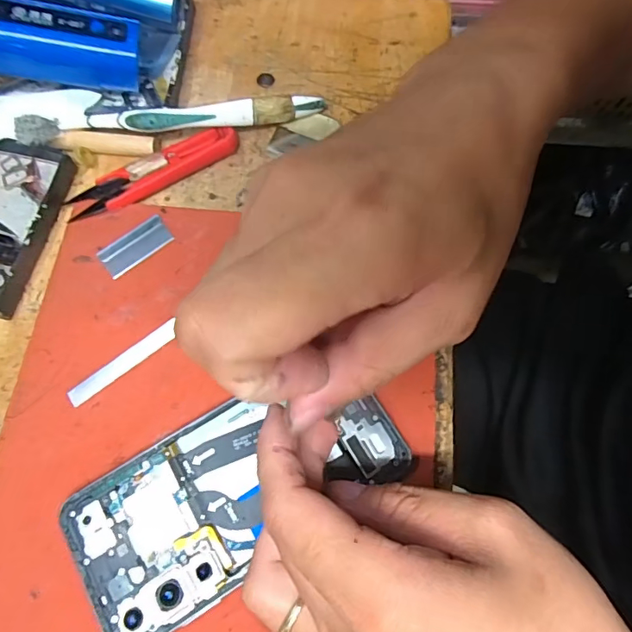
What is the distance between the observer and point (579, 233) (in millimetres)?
734

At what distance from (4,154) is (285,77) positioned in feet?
0.563

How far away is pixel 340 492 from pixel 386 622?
0.060 m

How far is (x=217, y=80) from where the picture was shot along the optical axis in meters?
0.304

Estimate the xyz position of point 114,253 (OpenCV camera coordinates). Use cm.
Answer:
(-10.8, -3.3, 25.9)

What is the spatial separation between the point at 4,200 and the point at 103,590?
0.687ft

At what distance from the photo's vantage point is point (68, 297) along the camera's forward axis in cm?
25.4

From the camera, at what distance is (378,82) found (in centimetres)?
30.3

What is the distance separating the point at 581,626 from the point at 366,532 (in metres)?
0.067

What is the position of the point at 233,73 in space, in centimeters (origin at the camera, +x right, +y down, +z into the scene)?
(-5.3, -15.5, 30.6)

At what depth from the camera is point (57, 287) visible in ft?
0.841

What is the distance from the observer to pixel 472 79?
15.9cm

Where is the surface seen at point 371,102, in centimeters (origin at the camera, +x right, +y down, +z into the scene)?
(3.5, -13.4, 29.9)

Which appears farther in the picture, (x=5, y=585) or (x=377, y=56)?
(x=377, y=56)

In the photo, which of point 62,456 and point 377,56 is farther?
point 377,56

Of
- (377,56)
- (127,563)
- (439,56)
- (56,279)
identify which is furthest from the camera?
(377,56)

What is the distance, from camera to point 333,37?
313 millimetres

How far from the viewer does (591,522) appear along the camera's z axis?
32.9cm

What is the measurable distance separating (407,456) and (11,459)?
0.183 meters

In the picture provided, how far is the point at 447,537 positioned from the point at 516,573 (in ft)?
0.080

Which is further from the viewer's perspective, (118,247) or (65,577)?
(118,247)

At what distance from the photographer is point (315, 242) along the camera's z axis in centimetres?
11.5

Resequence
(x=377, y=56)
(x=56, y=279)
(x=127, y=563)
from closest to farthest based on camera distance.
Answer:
(x=127, y=563) < (x=56, y=279) < (x=377, y=56)
